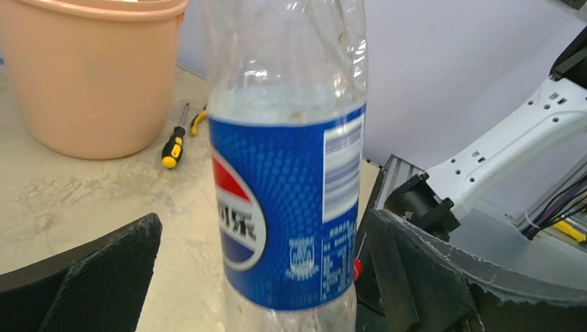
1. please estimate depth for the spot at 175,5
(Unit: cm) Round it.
Its depth is about 43 centimetres.
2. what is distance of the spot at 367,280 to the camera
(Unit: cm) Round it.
Roughly 48 centimetres from the viewpoint.
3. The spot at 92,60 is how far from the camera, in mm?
The depth is 397 millimetres.
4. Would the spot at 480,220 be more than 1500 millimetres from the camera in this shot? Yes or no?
no
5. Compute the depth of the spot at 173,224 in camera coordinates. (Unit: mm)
Estimated at 471 millimetres.
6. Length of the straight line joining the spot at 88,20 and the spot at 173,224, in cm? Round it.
I get 27 centimetres.
